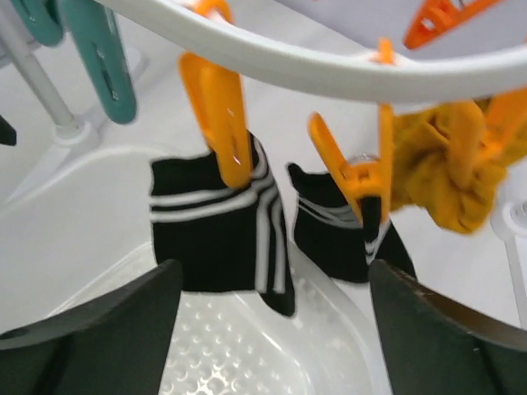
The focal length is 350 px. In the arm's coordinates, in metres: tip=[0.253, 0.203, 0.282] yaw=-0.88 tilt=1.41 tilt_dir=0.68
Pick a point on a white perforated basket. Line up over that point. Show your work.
White perforated basket: pixel (248, 378)
Where the gripper would land: (262, 364)
Error right in the picture ~ -0.014 m
Error up in the picture ~ -0.014 m
Picture right, in the arm's axes = (cos(yaw), sin(yaw)) = (cos(-0.88), sin(-0.88)) = (0.637, -0.771)
Picture up, in the arm's axes = (-sin(yaw), cos(yaw)) = (0.771, 0.637)
Move = error right * picture right + error up * picture up = -0.014 * (0.637, -0.771) + (-0.014) * (0.771, 0.637) = (-0.020, 0.002) m
Goal = tip + move = (0.253, 0.203) + (-0.020, 0.002) = (0.233, 0.205) m
Distance to move = sqrt((-0.020)**2 + 0.002**2) = 0.02010 m
Lined up before moving (within 0.02 m)? 0.02010 >= 0.02, so no
